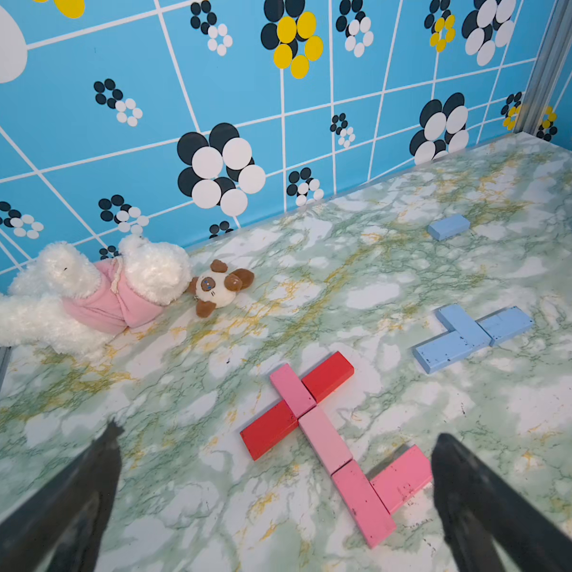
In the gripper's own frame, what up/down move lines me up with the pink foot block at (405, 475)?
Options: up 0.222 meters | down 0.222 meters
down 0.222 meters
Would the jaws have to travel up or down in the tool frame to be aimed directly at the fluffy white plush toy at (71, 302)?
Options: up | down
down
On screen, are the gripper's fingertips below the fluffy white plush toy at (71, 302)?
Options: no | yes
yes
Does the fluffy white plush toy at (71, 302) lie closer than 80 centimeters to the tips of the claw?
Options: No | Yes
Yes
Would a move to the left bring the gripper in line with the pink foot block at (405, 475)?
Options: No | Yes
No
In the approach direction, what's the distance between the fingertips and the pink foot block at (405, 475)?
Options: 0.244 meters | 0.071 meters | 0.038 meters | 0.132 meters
0.132 meters
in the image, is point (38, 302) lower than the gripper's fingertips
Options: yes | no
no
